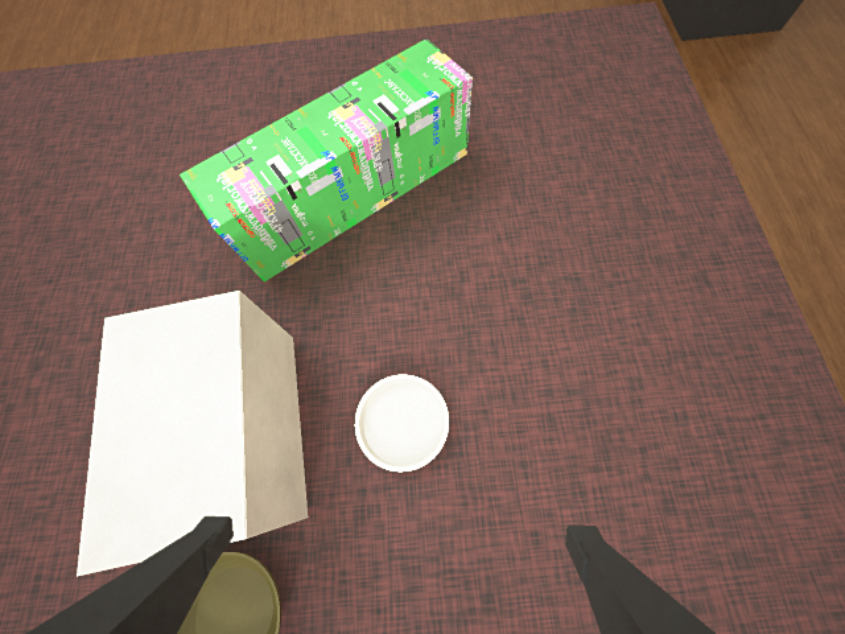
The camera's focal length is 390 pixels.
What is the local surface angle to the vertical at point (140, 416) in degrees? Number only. 90
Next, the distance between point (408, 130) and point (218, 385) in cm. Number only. 25
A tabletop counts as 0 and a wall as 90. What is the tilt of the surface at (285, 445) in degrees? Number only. 90
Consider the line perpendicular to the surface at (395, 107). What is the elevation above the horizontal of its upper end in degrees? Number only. 90
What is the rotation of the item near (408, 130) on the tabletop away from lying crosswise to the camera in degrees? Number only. 36
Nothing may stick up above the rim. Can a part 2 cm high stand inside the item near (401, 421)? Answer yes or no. No.
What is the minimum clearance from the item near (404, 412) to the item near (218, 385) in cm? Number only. 5
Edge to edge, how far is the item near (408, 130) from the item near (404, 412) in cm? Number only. 15
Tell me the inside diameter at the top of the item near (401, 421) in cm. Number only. 7
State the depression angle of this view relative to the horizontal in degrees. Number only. 68
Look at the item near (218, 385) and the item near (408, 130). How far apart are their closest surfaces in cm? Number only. 6
